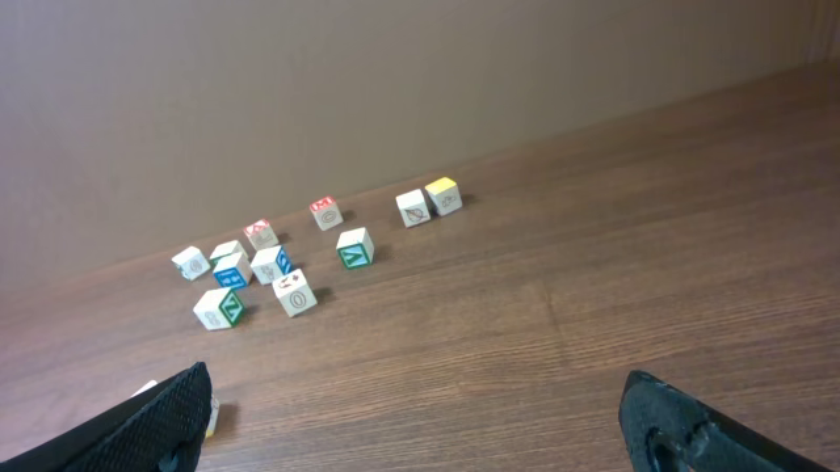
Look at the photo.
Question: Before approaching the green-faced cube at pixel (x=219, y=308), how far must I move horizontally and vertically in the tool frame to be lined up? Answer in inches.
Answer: left: 7.7in and down: 6.6in

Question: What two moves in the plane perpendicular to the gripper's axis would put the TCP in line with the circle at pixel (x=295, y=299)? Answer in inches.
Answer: left: 4.6in and down: 6.1in

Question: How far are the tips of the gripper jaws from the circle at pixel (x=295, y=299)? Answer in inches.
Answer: 13.2in

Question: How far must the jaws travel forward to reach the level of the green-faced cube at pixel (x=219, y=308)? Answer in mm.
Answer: 276mm

